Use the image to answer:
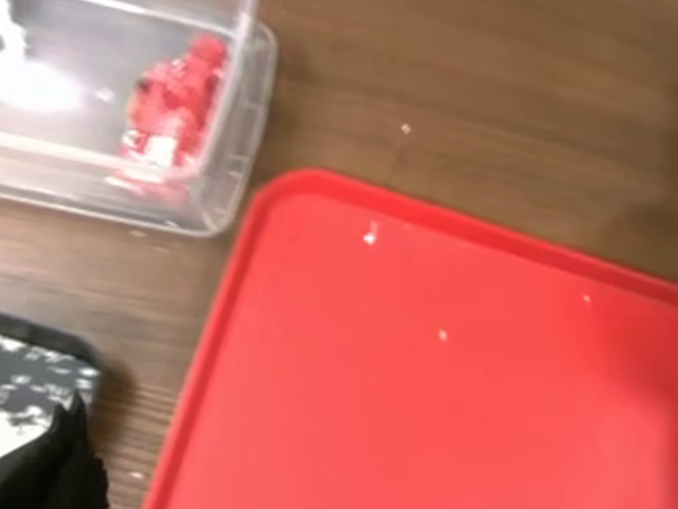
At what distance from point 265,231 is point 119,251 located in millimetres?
101

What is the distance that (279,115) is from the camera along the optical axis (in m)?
0.53

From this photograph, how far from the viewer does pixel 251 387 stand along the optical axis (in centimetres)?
46.2

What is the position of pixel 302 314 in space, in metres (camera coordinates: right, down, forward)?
(-0.025, 0.043, 0.482)

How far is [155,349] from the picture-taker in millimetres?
464

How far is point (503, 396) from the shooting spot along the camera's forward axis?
48.3 cm

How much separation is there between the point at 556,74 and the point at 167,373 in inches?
16.31

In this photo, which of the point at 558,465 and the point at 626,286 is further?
the point at 626,286

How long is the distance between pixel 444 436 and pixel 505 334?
9.0 cm

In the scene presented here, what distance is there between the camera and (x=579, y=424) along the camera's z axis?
48.4 centimetres

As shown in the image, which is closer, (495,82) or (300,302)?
(300,302)

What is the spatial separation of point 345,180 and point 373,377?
0.15m

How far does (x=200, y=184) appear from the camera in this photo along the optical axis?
1.463 feet

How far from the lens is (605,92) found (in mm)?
584

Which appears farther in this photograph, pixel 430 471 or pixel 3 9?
pixel 3 9

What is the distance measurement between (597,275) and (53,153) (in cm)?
40.2

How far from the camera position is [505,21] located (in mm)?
593

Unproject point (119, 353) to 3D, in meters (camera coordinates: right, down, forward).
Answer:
(-0.143, 0.065, 0.460)

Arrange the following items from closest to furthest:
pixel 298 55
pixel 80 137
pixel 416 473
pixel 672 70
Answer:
pixel 416 473 < pixel 80 137 < pixel 298 55 < pixel 672 70

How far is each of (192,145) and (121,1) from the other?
14.5cm

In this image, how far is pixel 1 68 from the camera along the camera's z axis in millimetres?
511

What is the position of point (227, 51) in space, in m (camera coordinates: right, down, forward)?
(-0.086, -0.158, 0.522)

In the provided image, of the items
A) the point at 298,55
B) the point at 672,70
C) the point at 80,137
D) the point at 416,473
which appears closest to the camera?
the point at 416,473
